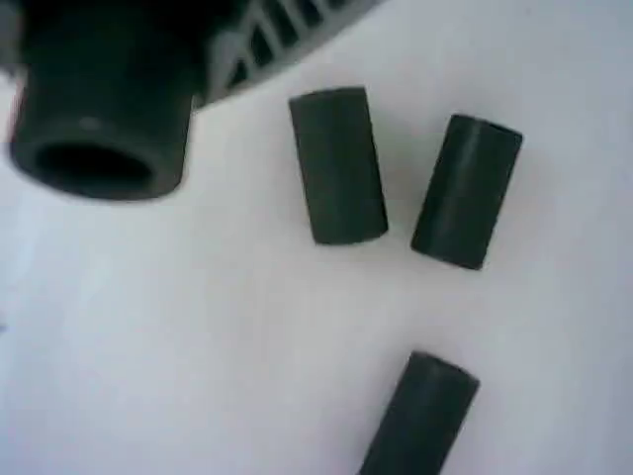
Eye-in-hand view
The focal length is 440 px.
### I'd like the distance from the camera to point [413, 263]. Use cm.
23.2 centimetres

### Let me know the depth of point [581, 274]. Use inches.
8.9 inches

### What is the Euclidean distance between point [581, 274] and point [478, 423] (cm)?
9.0 centimetres

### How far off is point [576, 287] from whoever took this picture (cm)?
22.4 centimetres

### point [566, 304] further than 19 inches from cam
no

